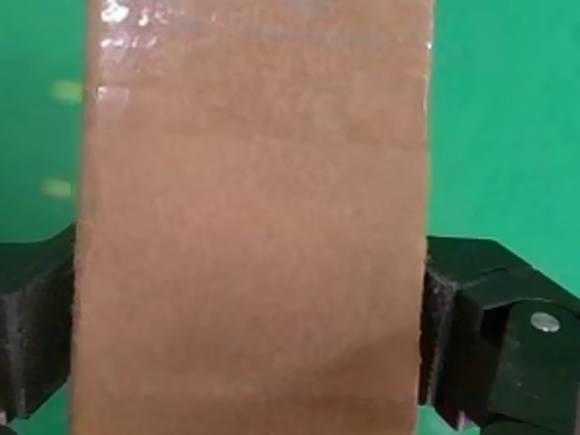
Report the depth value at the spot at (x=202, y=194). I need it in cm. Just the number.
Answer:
12.1
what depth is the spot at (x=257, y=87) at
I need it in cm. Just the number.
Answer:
12.0
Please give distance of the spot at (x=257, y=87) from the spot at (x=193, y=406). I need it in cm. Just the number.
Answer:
4.7
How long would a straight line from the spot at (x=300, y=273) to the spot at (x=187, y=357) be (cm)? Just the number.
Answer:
2.0
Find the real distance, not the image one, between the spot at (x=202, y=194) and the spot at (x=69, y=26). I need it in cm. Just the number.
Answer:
36.6
